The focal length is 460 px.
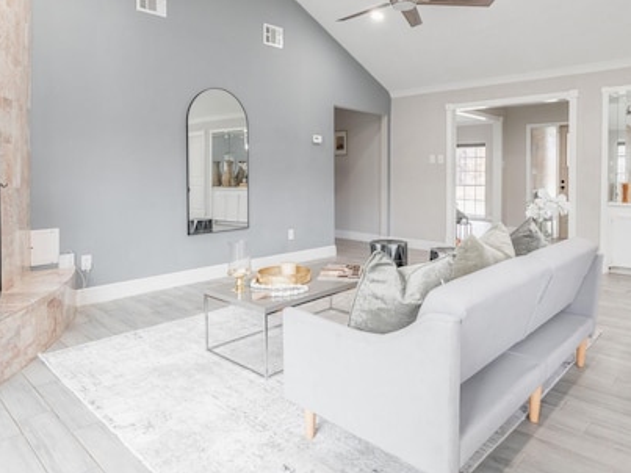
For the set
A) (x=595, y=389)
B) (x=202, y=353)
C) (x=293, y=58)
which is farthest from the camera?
(x=293, y=58)

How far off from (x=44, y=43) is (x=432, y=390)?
4.12m

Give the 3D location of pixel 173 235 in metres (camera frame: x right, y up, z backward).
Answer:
(-1.50, 0.02, -4.88)

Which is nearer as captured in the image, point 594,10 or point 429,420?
point 429,420

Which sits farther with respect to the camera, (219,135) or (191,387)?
(219,135)

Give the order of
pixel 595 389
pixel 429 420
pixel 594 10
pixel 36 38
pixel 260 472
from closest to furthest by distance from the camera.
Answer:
1. pixel 429 420
2. pixel 260 472
3. pixel 595 389
4. pixel 36 38
5. pixel 594 10

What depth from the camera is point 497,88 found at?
6.39 metres

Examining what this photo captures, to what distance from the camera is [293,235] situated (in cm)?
620

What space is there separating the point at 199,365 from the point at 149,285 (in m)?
2.05

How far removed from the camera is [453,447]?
1.54m

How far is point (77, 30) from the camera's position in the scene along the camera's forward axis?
158 inches

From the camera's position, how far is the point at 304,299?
2.81m

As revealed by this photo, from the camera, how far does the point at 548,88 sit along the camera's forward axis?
5931mm

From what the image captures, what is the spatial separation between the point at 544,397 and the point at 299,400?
1.40 meters

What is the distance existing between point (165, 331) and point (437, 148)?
5.12 meters

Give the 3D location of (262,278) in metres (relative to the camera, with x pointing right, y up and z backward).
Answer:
(-0.35, -0.27, -3.07)

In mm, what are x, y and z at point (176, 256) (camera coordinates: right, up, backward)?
(-1482, -197, -4942)

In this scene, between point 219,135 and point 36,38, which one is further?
point 219,135

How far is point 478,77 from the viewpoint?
21.1ft

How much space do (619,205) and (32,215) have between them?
20.6 ft

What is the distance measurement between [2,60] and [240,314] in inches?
101

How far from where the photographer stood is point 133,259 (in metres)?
4.60

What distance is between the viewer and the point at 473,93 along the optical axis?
6618 mm
